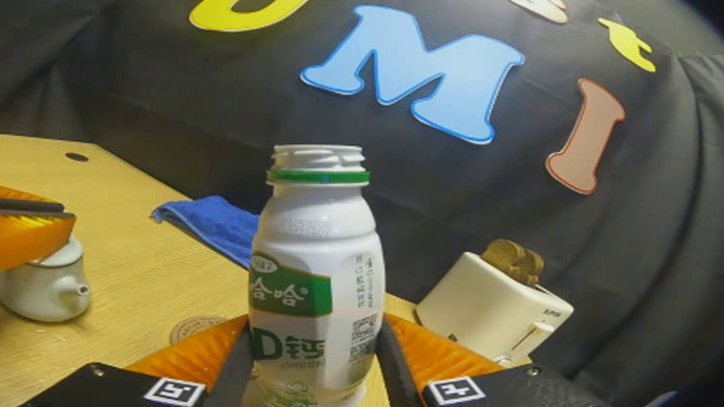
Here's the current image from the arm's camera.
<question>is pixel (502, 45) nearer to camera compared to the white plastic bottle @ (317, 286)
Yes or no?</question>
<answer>No.</answer>
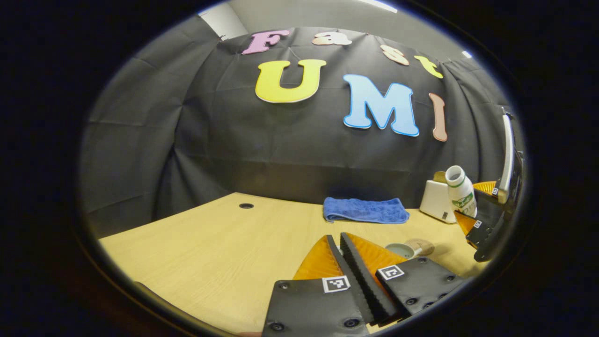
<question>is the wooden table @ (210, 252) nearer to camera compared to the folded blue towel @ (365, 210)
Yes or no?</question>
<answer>Yes.</answer>
